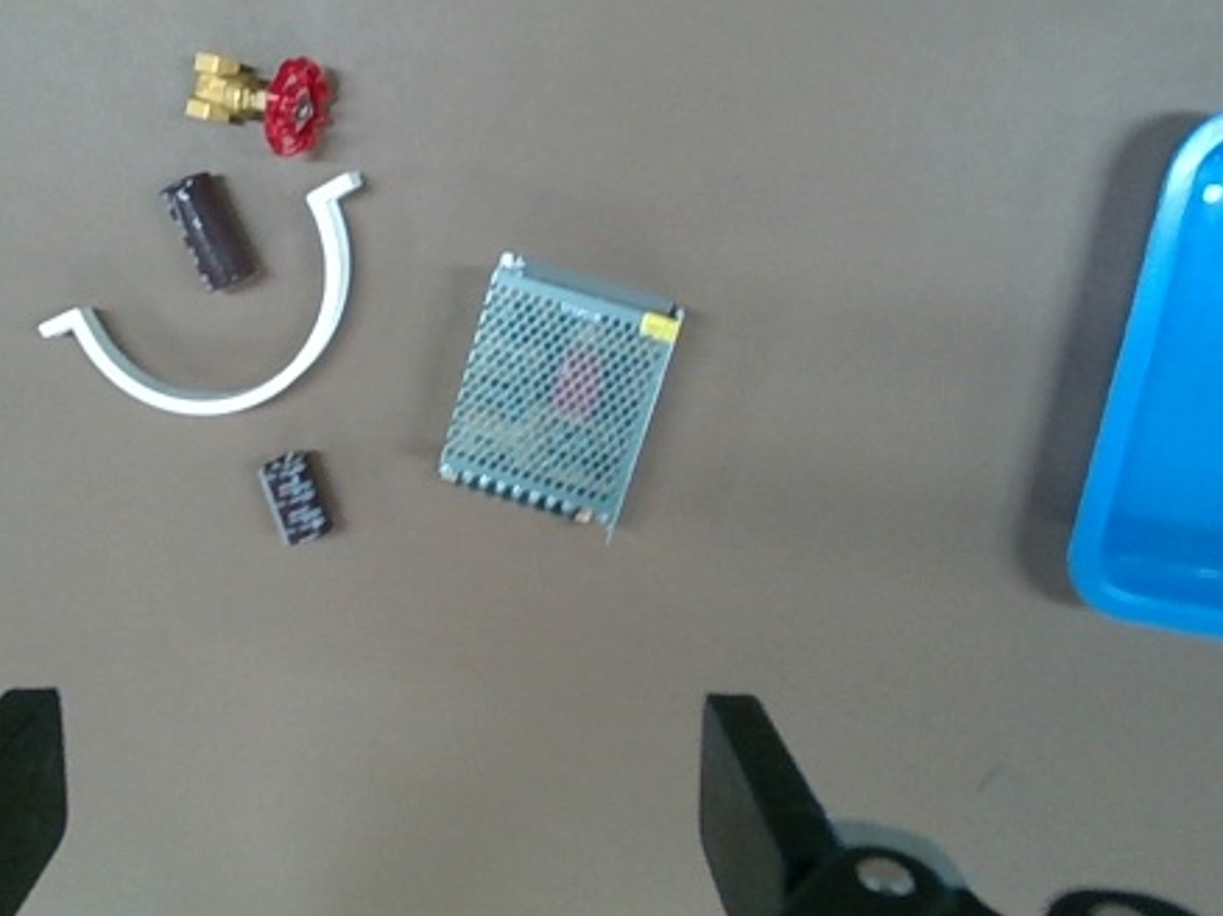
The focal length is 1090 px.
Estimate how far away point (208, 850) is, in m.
0.673
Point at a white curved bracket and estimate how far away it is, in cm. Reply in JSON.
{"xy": [127, 375], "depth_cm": 60.7}
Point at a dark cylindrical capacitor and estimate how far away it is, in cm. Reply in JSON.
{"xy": [202, 213], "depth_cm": 58.2}
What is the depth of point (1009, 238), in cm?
56.2
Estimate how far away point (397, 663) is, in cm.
63.9
